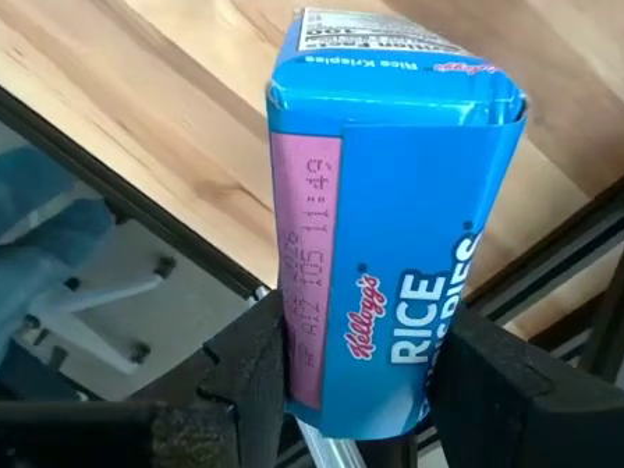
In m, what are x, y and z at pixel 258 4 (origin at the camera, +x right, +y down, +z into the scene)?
(-0.028, -0.121, 0.236)

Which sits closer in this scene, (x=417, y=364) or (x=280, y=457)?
(x=417, y=364)

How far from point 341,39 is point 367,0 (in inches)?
6.63

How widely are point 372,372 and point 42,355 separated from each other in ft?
6.104

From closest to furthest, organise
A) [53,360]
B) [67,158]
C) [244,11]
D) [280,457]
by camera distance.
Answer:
[244,11]
[67,158]
[280,457]
[53,360]

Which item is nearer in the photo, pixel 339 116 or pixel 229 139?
pixel 339 116

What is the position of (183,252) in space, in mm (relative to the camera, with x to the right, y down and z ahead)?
(-91, 13, 320)

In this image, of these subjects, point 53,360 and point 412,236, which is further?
point 53,360

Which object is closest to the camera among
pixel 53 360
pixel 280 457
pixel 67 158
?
pixel 67 158

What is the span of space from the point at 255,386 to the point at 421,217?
3.7cm

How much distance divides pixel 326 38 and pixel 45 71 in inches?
10.19

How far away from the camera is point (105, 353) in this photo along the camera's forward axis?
1.554 meters

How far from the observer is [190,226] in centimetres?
30.9

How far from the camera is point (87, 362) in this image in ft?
5.226

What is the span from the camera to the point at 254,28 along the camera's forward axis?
0.793 feet

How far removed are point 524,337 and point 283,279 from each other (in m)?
0.268

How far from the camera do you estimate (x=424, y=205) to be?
2.78 inches

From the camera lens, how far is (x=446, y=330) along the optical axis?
0.271 ft

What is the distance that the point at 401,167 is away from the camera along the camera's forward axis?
68mm

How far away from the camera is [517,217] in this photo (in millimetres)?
270

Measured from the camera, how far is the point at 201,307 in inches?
55.11

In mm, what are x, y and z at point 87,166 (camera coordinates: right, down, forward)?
(-149, -45, 297)

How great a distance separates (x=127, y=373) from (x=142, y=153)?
151.0cm
